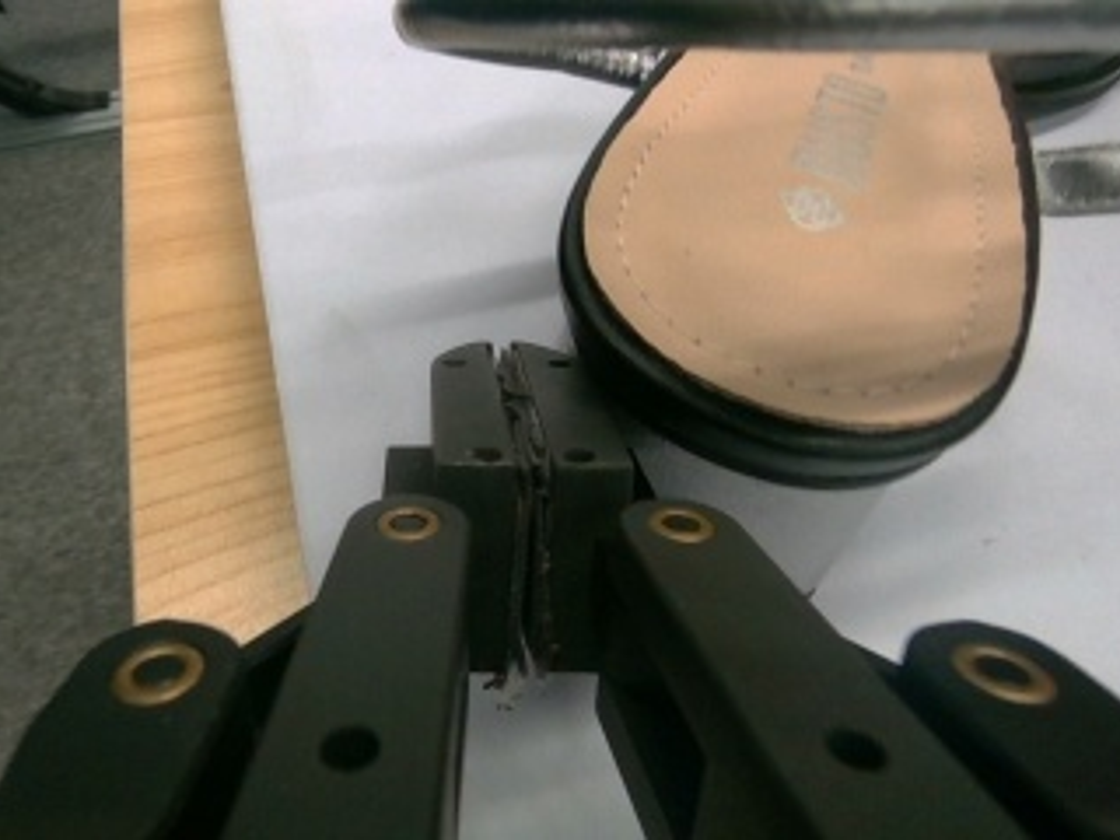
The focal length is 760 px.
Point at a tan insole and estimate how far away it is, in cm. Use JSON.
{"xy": [810, 260], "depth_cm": 8.3}
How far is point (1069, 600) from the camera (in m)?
0.116
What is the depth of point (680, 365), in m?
0.076
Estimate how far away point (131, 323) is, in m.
0.167
